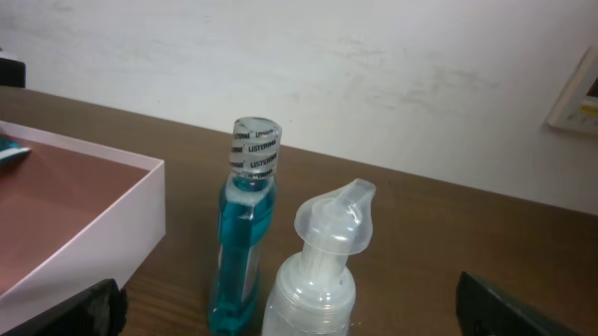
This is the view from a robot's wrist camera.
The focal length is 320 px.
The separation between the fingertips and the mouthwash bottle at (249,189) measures 119 millimeters.
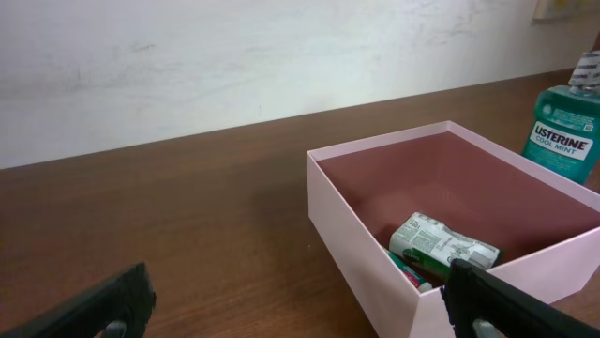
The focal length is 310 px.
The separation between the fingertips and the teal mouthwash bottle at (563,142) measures 379 millimeters.
